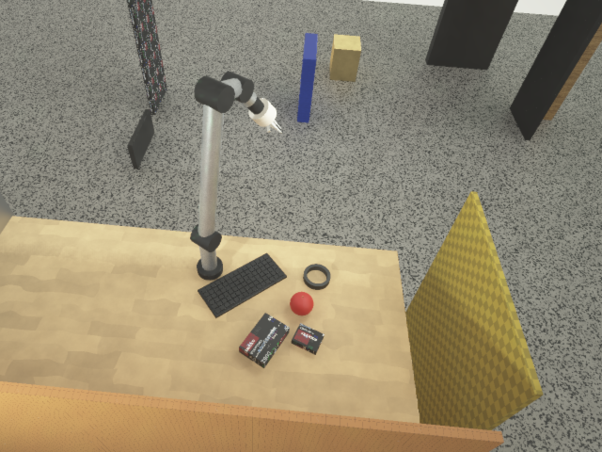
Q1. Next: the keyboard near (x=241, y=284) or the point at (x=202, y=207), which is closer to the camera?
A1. the point at (x=202, y=207)

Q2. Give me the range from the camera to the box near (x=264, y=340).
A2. 1.35 metres

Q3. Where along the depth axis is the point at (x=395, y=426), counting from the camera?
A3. 0.84 metres

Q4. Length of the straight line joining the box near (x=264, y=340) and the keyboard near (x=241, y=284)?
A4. 0.24 metres

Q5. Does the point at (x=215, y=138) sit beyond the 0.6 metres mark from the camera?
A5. yes

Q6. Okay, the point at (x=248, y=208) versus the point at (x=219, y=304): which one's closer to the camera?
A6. the point at (x=219, y=304)

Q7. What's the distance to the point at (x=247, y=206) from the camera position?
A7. 2.67 metres

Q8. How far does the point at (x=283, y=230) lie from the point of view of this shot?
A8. 2.57 metres

